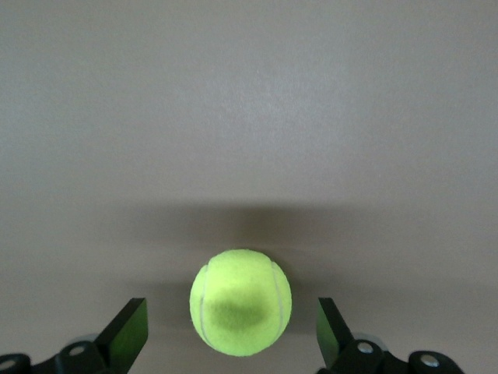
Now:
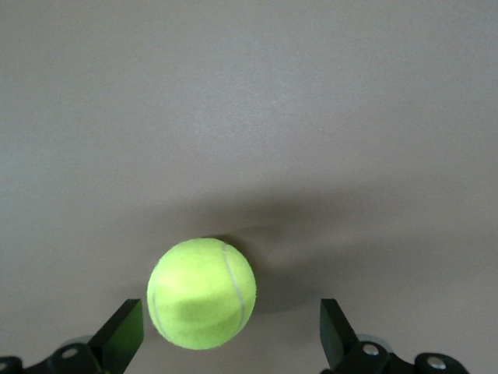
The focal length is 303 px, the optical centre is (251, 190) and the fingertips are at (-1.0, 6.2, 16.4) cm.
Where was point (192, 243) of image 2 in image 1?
[244, 255]
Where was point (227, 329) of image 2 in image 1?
[265, 342]
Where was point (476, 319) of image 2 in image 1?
out of view
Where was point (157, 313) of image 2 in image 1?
[203, 316]
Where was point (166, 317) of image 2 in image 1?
[211, 322]
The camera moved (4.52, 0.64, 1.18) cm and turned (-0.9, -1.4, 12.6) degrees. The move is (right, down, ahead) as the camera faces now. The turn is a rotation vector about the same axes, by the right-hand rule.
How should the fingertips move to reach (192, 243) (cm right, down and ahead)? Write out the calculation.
Same point in image 1: (244, 255)
Lens distortion: small
Without the rotation = (244, 255) rotated by (0.9, 1.4, -12.6) degrees = (265, 249)
Disparity in x = 265 - 192 = 73 px
Pixels from centre = 265 - 251 = 14 px
Depth = (focal length * move right - pixels from centre * move ahead) / disparity = (303 * 4.52 - 14 * 1.18) / 73 = (1369.56 - 16.52) / 73 = 1353.04 / 73 = 18.5 cm
Right of the camera = (x - centre x) * depth / focal length = (192 - 251) * 18.5 / 303 = -3.6 cm
Down from the camera = (y - centre y) * depth / focal length = (243 - 190) * 18.5 / 303 = 3.2 cm
Offset = (right, down, depth) - fingertips = (-3.6, 3.2, 18.5) - (-1.0, 6.2, 16.4) = (-2.6, -3.0, 2.1) cm
If I closed now, would that point be between the fingertips? no
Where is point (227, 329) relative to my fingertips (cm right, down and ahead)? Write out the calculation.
Same point in image 1: (265, 342)
Lens distortion: small
Without the rotation = (265, 342) rotated by (0.9, 1.4, -12.6) degrees = (304, 329)
Disparity in x = 304 - 227 = 77 px
Pixels from centre = 304 - 251 = 53 px
Depth = (focal length * move right - pixels from centre * move ahead) / disparity = (303 * 4.52 - 53 * 1.18) / 77 = (1369.56 - 62.54) / 77 = 1307.02 / 77 = 17.0 cm
Right of the camera = (x - centre x) * depth / focal length = (227 - 251) * 17.0 / 303 = -1.3 cm
Down from the camera = (y - centre y) * depth / focal length = (329 - 190) * 17.0 / 303 = 7.8 cm
Offset = (right, down, depth) - fingertips = (-1.3, 7.8, 17.0) - (-1.0, 6.2, 16.4) = (-0.3, 1.6, 0.6) cm
If I closed now, would that point be between the fingertips? maybe
